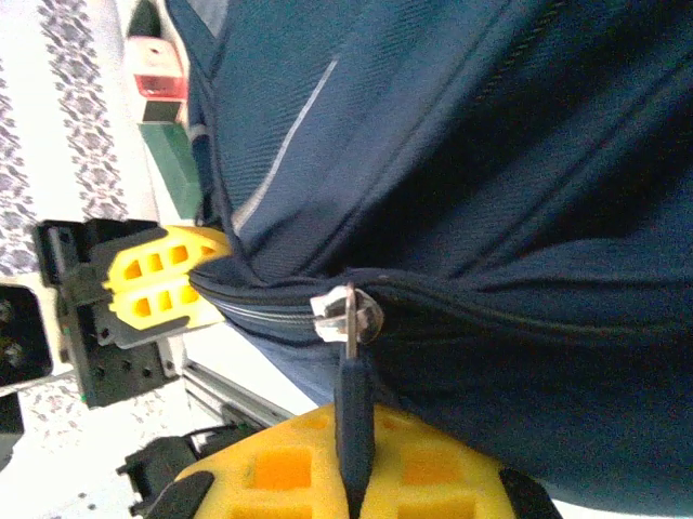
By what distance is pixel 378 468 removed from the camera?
6.5 centimetres

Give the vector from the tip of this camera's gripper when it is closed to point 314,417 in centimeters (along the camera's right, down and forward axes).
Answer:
(-0.7, -0.6, -1.2)

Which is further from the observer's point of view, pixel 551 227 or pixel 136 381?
pixel 136 381

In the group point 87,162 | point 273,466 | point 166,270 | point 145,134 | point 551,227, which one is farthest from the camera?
point 87,162

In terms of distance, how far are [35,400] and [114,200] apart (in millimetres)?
345

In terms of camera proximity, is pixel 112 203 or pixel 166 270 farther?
pixel 112 203

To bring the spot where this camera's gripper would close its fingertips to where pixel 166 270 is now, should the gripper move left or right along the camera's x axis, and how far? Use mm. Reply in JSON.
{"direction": "left", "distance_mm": 87}

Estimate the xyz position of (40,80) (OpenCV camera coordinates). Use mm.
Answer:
(-493, -296, 678)

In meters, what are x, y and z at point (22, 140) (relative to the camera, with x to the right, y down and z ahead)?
(-0.511, -0.196, 0.663)

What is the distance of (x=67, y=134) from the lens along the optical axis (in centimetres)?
69.9

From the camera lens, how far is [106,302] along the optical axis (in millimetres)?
206

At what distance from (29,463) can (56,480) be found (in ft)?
0.166

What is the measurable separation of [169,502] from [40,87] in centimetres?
84.1

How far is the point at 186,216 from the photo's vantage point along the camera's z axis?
53.4 cm

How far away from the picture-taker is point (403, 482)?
0.201 ft

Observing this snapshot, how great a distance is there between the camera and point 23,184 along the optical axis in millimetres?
663

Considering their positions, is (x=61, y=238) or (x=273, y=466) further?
(x=61, y=238)

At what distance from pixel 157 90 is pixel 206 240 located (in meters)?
0.376

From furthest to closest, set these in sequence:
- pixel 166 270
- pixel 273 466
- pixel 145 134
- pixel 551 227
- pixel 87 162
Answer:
pixel 87 162 → pixel 145 134 → pixel 166 270 → pixel 551 227 → pixel 273 466

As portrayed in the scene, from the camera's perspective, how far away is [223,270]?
0.578 ft

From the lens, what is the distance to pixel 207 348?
2.115 feet

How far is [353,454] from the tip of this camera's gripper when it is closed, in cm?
3.0

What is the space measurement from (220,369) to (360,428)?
59.5 cm

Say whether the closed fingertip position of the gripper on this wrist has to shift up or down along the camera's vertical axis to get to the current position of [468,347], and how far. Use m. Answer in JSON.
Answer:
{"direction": "up", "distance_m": 0.019}

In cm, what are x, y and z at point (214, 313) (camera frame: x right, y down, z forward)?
(-6.2, 2.3, 19.9)

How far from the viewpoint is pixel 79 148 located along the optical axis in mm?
709

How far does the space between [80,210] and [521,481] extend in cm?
81.1
